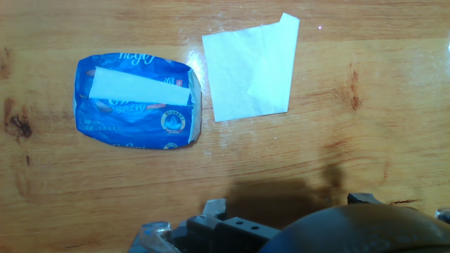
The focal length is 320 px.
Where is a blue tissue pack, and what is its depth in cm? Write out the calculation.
Position in the image: (137, 105)
Edges: (73, 96), (201, 105)
Apparent span = √((201 - 73)² + (105 - 96)²) = 128 px
Physical span ≈ 15.1 cm
Depth = focal length × physical span / apparent span = 320 × 15.1 / 128 = 37.8 cm
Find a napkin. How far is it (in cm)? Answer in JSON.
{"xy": [251, 70], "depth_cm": 42.3}
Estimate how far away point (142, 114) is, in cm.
38.7
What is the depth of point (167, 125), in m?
0.391
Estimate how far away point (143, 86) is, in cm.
38.6
